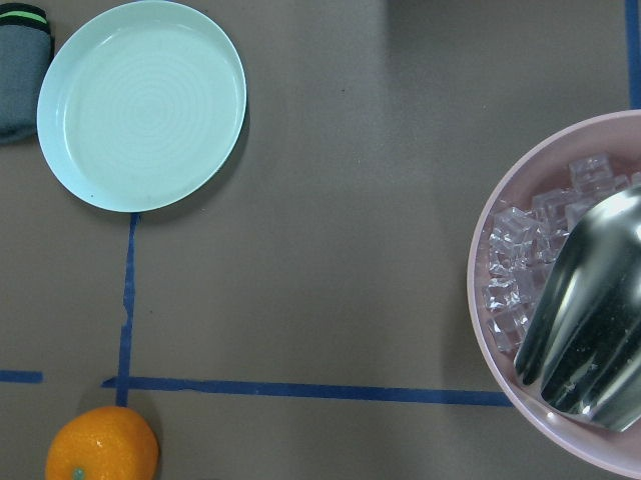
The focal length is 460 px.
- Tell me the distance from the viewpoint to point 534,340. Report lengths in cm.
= 27.5
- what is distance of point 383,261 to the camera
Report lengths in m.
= 0.365
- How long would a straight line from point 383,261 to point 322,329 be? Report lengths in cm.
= 7.2
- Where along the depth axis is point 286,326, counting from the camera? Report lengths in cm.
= 36.9
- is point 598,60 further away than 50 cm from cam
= nope
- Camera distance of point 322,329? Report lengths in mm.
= 365
